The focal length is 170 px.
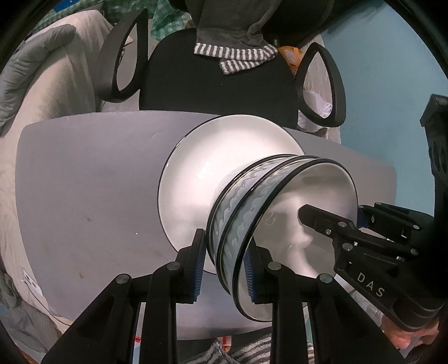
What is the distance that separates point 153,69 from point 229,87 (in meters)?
0.21

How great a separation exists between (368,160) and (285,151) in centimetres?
28.4

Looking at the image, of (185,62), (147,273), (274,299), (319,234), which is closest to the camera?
(274,299)

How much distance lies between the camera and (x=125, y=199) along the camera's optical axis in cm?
16.9

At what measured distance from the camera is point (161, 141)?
0.575 ft

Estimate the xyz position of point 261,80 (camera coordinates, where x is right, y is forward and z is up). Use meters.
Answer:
(0.114, 0.431, 0.326)

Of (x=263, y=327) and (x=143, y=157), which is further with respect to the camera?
(x=263, y=327)

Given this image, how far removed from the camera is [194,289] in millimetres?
67

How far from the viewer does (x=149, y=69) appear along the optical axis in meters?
0.34

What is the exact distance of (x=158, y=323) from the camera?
4.3 centimetres

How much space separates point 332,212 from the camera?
121mm

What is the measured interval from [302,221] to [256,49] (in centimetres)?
51.5

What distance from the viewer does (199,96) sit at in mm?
393

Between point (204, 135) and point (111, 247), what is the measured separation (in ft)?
0.55

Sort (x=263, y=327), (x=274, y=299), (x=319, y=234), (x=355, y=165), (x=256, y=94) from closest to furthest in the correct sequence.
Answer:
(x=274, y=299) → (x=319, y=234) → (x=263, y=327) → (x=355, y=165) → (x=256, y=94)

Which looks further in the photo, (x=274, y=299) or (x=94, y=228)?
(x=94, y=228)

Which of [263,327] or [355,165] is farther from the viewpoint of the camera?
[355,165]

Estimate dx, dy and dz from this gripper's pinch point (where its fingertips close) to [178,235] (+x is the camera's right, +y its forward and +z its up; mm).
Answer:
(-41, 21, -7)

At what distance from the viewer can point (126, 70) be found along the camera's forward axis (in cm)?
69.0

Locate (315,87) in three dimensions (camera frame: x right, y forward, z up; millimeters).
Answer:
(483, 684, 533)

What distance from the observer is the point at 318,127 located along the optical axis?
0.63m

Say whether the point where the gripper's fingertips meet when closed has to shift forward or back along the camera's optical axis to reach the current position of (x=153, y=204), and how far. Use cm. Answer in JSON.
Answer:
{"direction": "forward", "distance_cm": 4.8}

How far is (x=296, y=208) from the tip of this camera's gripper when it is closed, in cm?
6.6

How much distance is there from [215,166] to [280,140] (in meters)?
0.07

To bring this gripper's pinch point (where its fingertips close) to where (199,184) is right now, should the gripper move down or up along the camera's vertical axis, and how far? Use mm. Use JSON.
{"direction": "up", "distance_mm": 39}

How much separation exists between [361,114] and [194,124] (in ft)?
2.24

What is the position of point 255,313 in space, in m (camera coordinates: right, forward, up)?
(0.020, 0.086, -0.077)
